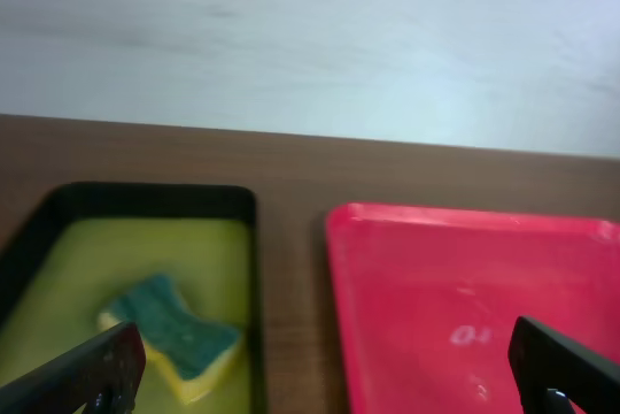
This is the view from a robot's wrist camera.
what's the forward distance to the red tray seen at (x=444, y=271) from the fingertips along the tool axis
Close to 9.5 inches.
how far in front of the tool tip is the small tray seen at (x=84, y=201), along the approach
About 9.9 inches, forward only.
From the wrist camera view, how far is the sponge from the fingertips?
It measures 7.2 inches.
